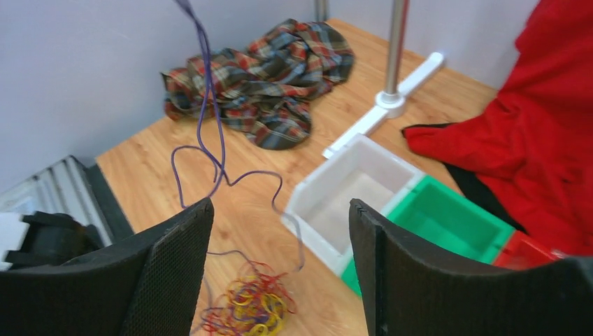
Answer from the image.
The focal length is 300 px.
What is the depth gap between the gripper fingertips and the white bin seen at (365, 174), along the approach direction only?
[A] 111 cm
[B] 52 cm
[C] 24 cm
C
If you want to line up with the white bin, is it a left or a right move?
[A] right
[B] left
A
